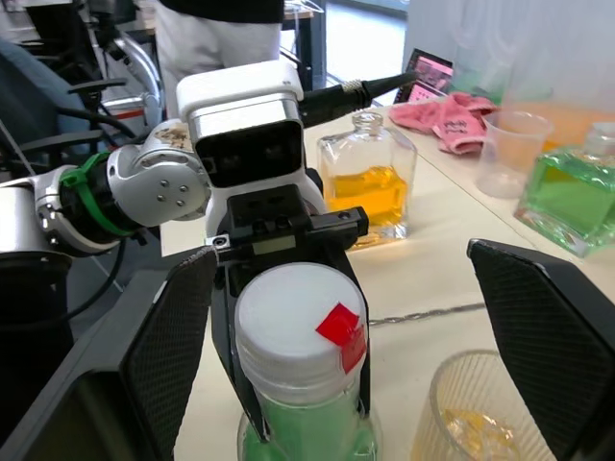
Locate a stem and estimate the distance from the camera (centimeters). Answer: stem not visible
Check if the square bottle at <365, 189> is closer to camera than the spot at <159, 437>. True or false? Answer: false
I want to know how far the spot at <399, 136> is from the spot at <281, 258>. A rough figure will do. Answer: approximately 25 cm
